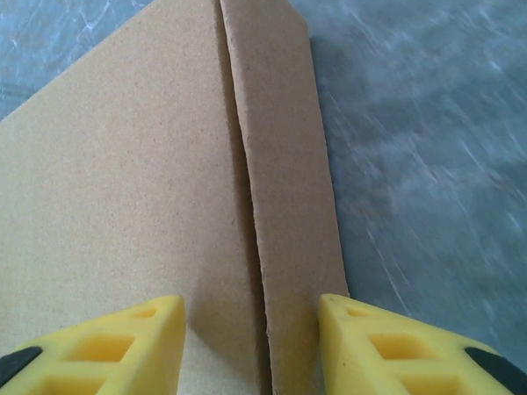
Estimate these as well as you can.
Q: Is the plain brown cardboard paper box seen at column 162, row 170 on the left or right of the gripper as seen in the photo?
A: left
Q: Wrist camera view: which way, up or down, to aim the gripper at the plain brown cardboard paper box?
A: up
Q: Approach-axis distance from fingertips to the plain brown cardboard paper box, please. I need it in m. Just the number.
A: 0.031
